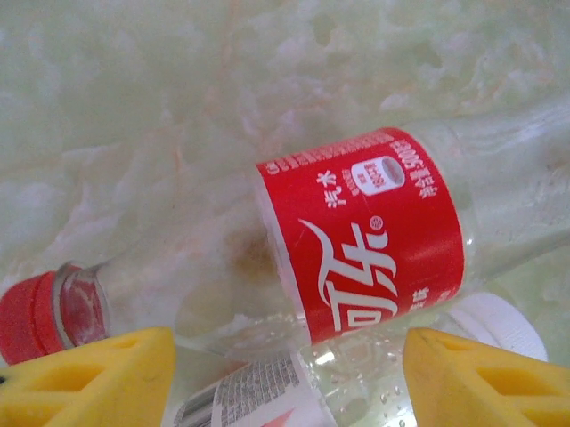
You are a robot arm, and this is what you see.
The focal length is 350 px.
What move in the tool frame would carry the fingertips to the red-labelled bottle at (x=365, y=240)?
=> 1.9 cm right, 2.3 cm up, 0.5 cm forward
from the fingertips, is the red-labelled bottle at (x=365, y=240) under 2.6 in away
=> Yes
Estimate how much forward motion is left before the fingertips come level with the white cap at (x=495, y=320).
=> 1.4 cm
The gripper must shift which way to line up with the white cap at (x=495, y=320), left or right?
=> Right
